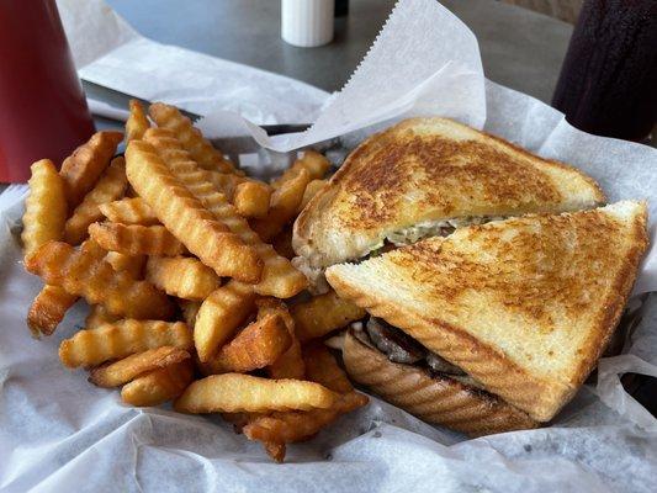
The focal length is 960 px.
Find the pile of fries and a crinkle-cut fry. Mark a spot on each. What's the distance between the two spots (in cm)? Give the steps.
Pile of fries: at (186, 279), depth: about 40.3 cm
Crinkle-cut fry: at (228, 217), depth: about 42.1 cm
Offset across the image: about 3.1 cm
Depth offset = 42.1 - 40.3 = 1.8 cm
Total distance = sqrt(offset across the image^2 + depth offset^2) = sqrt(3.1^2 + 1.8^2) = 3.6 cm
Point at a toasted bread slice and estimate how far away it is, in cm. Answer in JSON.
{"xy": [512, 297], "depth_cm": 41.8}
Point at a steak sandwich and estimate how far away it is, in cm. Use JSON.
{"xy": [471, 274], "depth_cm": 42.8}
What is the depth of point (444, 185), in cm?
46.8
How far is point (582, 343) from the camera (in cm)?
40.9
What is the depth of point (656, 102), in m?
0.53
